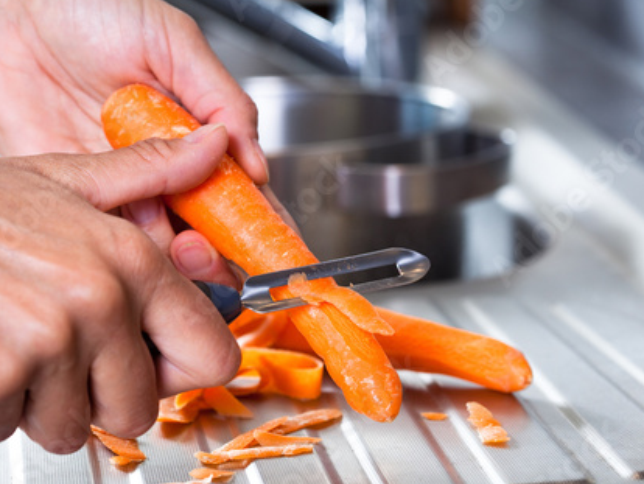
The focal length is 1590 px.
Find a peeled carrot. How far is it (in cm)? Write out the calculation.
Position in the image: (266, 252)
Opposite edges: (120, 91), (400, 402)
Span in pixels = sqrt((400 - 120)^2 + (402 - 91)^2) = 418 px
True span ≈ 16.5 cm
Depth = focal length * true span / span in pixels = 1590 * 16.5 / 418 = 62.8 cm
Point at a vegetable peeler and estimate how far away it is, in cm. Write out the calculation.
Position in the image: (336, 266)
Opposite edges: (212, 301), (427, 260)
Span in pixels = sqrt((427 - 212)^2 + (301 - 260)^2) = 219 px
True span ≈ 8.1 cm
Depth = focal length * true span / span in pixels = 1590 * 8.1 / 219 = 58.8 cm
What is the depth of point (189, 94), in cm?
67.7
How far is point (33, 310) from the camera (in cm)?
50.8
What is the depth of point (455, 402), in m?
0.650
